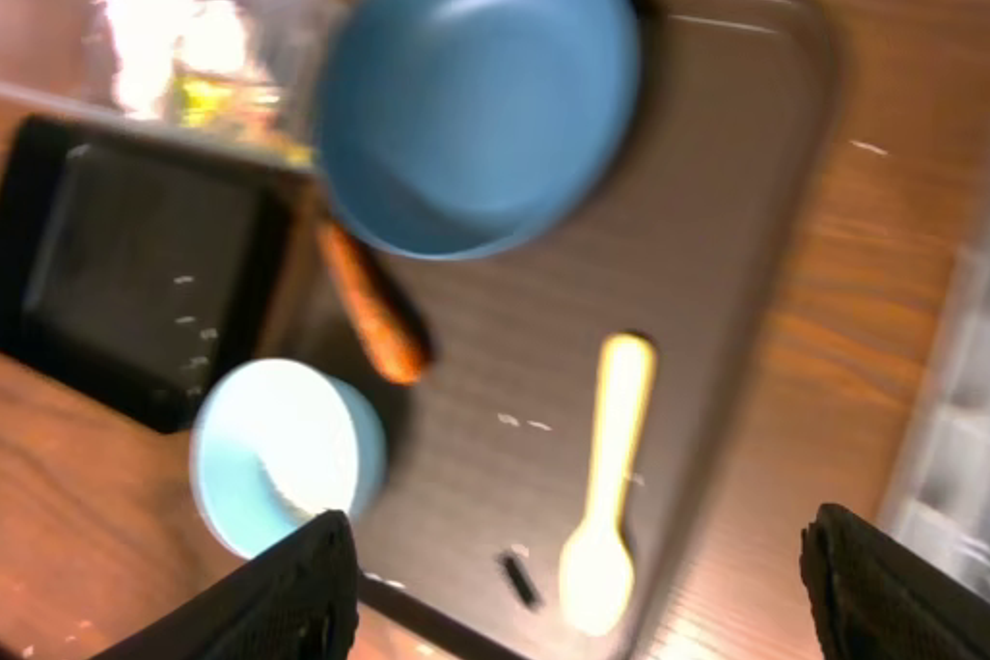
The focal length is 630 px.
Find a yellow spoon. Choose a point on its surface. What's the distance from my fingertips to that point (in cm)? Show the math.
Where the fingertips would meet: pixel (567, 562), depth ≈ 9.5 cm
Yellow spoon: pixel (595, 566), depth ≈ 34.1 cm
Ahead = object depth - fingertip depth = 34.1 - 9.5 = 24.6 cm
Right of the fingertips ≈ 1.5 cm
Down from the fingertips ≈ 9.3 cm
Straight-line distance = sqrt(ahead^2 + right^2 + down^2) = sqrt(24.6^2 + 1.5^2 + 9.3^2) = 26.3 cm
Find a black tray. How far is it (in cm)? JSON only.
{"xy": [655, 267], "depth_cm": 35.4}
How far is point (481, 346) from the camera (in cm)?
38.4
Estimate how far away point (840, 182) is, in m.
0.330
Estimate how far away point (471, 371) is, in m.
0.385
